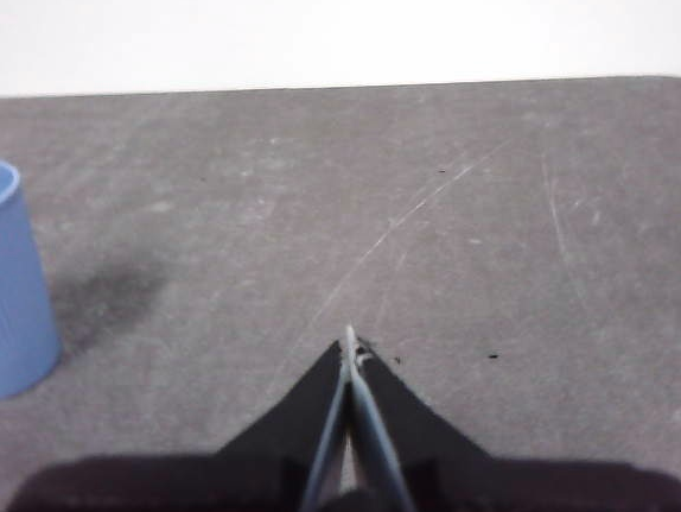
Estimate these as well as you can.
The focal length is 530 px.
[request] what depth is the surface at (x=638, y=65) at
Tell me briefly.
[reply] Roughly 67.3cm.
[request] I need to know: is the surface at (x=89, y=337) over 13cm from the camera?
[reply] yes
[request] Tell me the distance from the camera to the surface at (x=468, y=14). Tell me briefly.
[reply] 64.7cm or so.
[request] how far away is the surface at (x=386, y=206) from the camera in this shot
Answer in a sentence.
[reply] It's 43.4cm away.
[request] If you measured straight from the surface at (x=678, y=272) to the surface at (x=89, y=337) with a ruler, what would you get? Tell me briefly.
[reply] Somewhere around 36.7cm.
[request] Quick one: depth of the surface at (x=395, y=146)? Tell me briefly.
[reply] Roughly 53.4cm.
